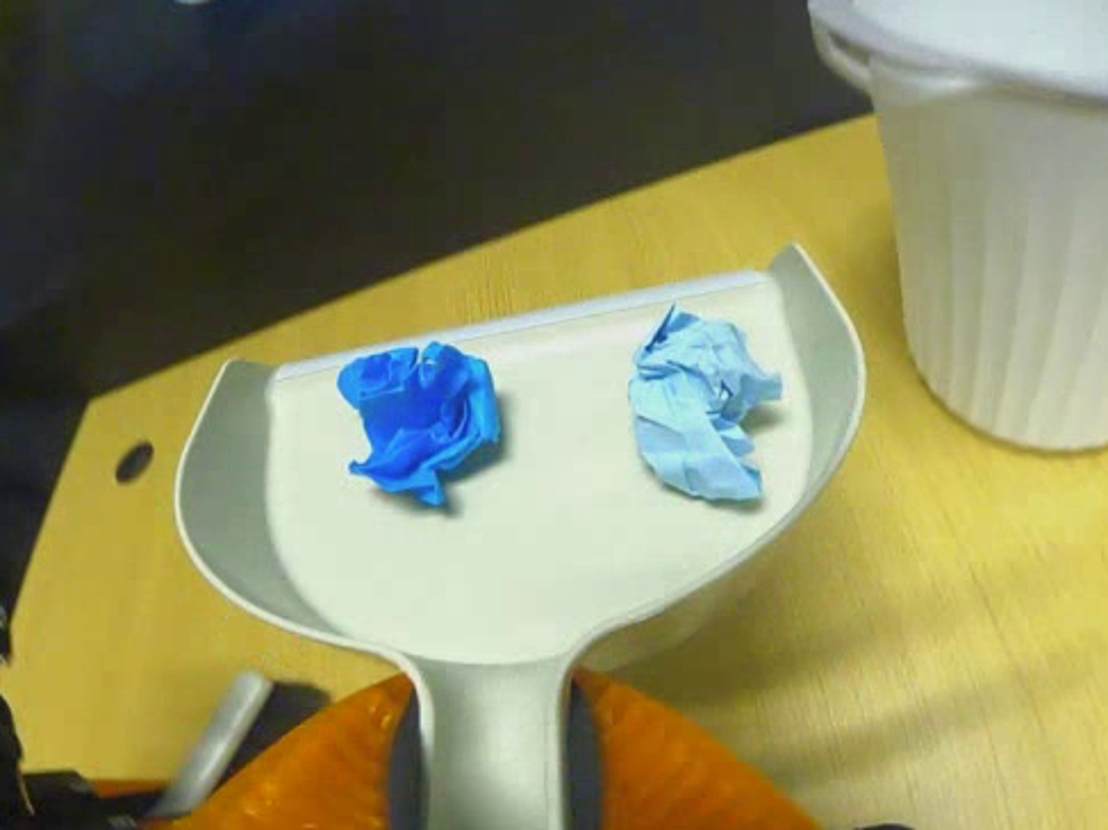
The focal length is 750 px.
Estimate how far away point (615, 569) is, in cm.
17.4
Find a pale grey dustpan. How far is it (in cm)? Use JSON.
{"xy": [531, 549], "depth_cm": 18.7}
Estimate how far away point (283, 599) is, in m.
0.182
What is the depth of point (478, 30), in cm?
46.2
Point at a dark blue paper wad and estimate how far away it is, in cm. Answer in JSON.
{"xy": [417, 412], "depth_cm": 20.4}
